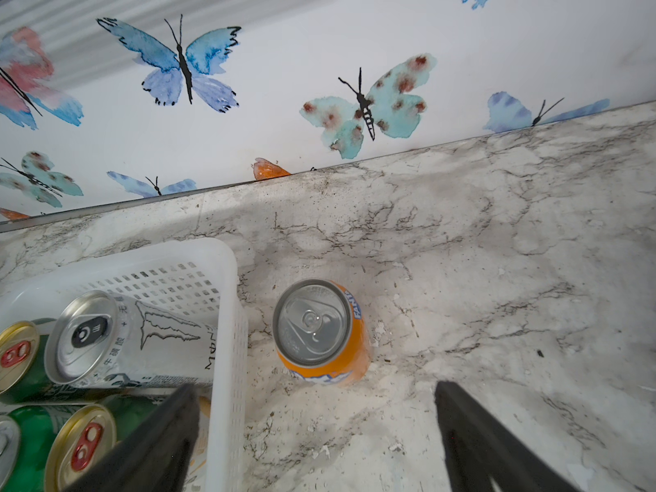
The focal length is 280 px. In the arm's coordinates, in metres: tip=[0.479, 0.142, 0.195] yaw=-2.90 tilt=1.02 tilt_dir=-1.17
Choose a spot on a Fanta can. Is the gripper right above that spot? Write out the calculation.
Fanta can: pixel (324, 336)
Spot straight below the gripper: (361, 413)
Error right in the image ≈ -0.009 m
Error up in the image ≈ 0.037 m
Image right, in the arm's axes = (cos(yaw), sin(yaw)) = (cos(-2.90), sin(-2.90)) = (-0.971, -0.239)
Image up, in the arm's axes = (-sin(yaw), cos(yaw)) = (0.239, -0.971)
Move = error right · image right + error up · image up = -0.009 · (-0.971, -0.239) + 0.037 · (0.239, -0.971) = (0.018, -0.034) m
New position = tip + move = (0.479, 0.142) + (0.018, -0.034) = (0.497, 0.108) m
Length of the move = √(0.018² + (-0.034)²) = 0.038 m
Lined up (within 0.02 m)? 0.038 ≥ 0.02, so no
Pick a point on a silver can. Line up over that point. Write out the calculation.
Silver can: pixel (153, 340)
Spot straight below the gripper: (361, 413)
Error right in the image ≈ -0.130 m
Error up in the image ≈ 0.038 m
Image right, in the arm's axes = (cos(yaw), sin(yaw)) = (cos(-2.90), sin(-2.90)) = (-0.971, -0.239)
Image up, in the arm's axes = (-sin(yaw), cos(yaw)) = (0.239, -0.971)
Move = error right · image right + error up · image up = -0.130 · (-0.971, -0.239) + 0.038 · (0.239, -0.971) = (0.135, -0.006) m
New position = tip + move = (0.479, 0.142) + (0.135, -0.006) = (0.614, 0.136) m
Length of the move = √(0.135² + (-0.006)²) = 0.135 m
Lined up before the move (within 0.02 m)? 0.135 ≥ 0.02, so no
